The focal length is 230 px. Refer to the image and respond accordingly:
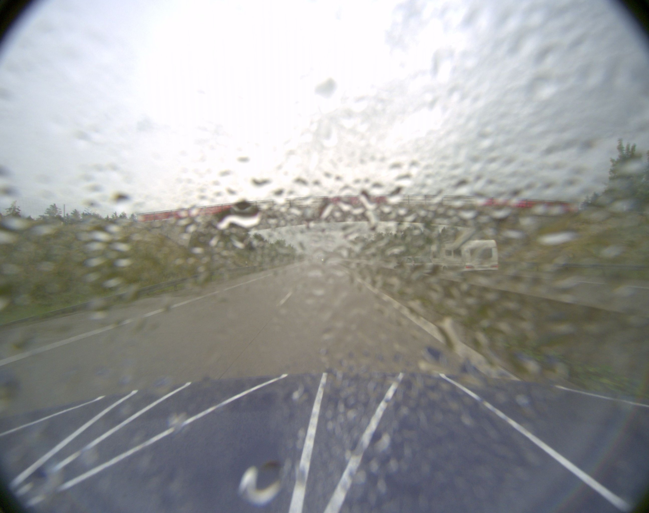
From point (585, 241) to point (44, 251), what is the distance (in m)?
37.8

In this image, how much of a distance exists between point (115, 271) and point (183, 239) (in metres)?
13.5

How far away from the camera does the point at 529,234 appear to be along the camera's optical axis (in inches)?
1055

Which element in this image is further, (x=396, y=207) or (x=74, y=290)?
(x=396, y=207)

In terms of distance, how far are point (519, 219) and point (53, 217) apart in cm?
12224

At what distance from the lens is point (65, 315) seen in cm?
717

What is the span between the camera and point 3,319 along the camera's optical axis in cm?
729

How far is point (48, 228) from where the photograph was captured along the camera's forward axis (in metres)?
14.2

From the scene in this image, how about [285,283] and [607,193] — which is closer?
[285,283]

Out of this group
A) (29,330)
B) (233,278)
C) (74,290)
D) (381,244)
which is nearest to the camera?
(29,330)

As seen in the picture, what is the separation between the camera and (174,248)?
22.6 metres

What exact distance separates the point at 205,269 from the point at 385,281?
18321 mm

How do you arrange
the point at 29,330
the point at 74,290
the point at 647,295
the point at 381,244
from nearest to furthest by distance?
the point at 29,330 → the point at 647,295 → the point at 74,290 → the point at 381,244

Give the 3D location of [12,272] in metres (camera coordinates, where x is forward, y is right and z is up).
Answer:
(9.83, -13.50, -0.58)

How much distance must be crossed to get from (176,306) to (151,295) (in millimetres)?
3784

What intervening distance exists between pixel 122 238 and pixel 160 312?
16446 millimetres

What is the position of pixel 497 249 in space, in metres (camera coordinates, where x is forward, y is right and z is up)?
(12.98, 9.80, 0.54)

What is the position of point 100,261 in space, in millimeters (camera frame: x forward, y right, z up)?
(14465, -14312, -135)

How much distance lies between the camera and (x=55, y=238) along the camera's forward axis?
13.7 m

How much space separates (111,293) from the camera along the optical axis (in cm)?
1222

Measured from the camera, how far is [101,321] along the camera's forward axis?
663 centimetres

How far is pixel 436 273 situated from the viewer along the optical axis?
1217cm

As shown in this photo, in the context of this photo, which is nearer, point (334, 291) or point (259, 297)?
point (259, 297)
